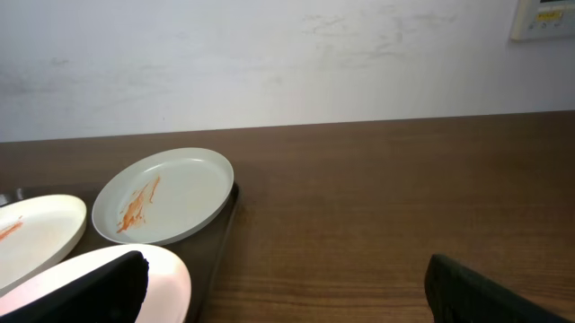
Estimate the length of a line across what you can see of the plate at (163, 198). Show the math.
True size: about 18.2 cm
Edge pixels: (95, 225), (231, 171)
Size in the image = sqrt((231 - 95)^2 + (225 - 171)^2) = 146 px
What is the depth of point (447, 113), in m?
0.591
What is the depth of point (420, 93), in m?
0.575
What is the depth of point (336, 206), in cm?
38.0
